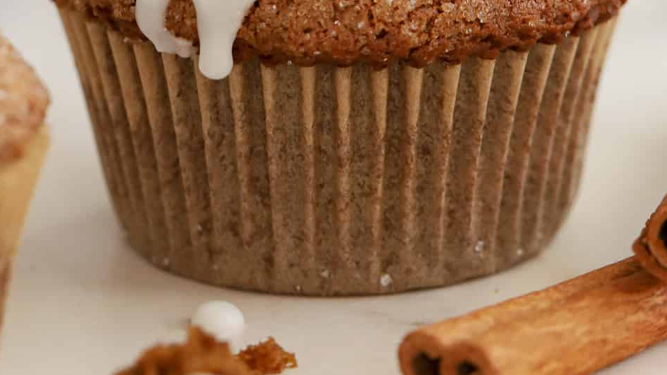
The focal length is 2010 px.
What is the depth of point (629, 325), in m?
0.23
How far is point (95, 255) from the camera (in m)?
0.27
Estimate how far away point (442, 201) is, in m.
0.25
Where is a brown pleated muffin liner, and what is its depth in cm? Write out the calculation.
Location: (338, 160)
Edges: (103, 160), (577, 164)
Size in pixels = sqrt((577 - 103)^2 + (164 - 160)^2) = 474 px
Actual size ≈ 5.9 cm
Depth = focal length * actual size / size in pixels = 2010 * 5.9 / 474 = 25.0 cm
